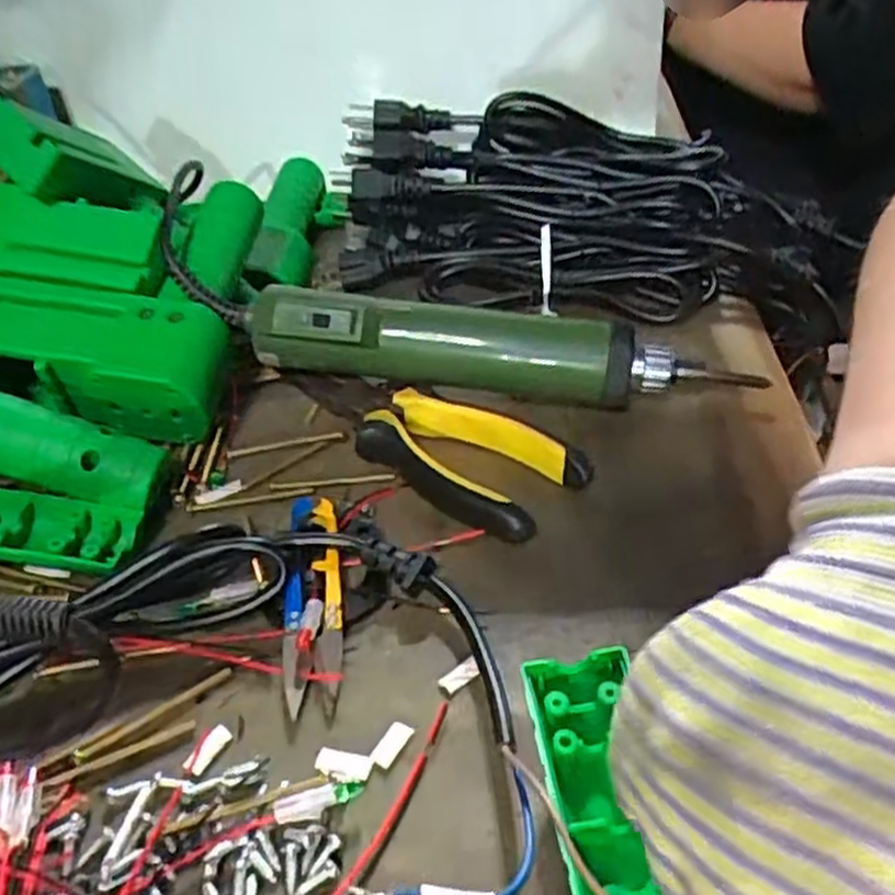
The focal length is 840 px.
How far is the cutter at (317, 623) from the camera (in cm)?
31.9
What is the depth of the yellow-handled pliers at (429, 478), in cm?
38.5
